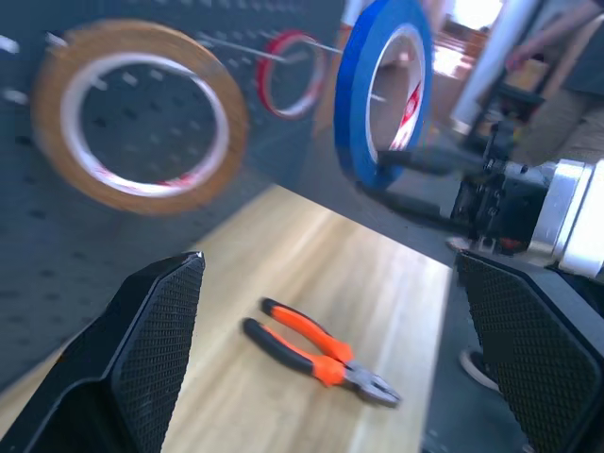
| range to the spot at pixel <240, 371> | 12.8 inches |
| the spot at pixel <364, 228> depth from viewpoint | 21.8 inches |
| viewer distance to the spot at pixel <243, 206> | 20.7 inches |
| the spot at pixel <240, 371> → the spot at pixel <358, 247> length | 9.9 inches |
| the spot at pixel <318, 283> camera distance | 17.3 inches |
| the spot at pixel <358, 247> depth value | 20.2 inches |
